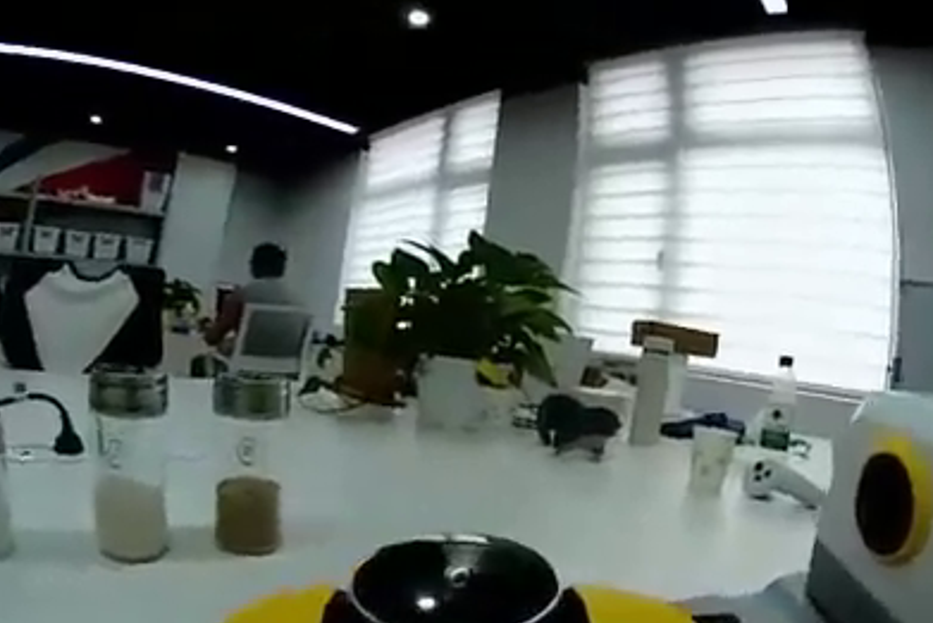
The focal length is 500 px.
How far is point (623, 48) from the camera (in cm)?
238.4
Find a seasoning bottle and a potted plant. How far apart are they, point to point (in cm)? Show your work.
Seasoning bottle: pixel (127, 397), depth ~ 25.2 cm
Potted plant: pixel (478, 304), depth ~ 86.6 cm
Difference in the image plane ~ 26.5 cm
Depth difference = 86.6 - 25.2 = 61.4 cm
Straight-line distance = sqrt(difference in the image plane**2 + depth difference**2) = sqrt(26.5**2 + 61.4**2) = 66.9 cm
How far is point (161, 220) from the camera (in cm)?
418.6
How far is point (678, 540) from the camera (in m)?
0.45
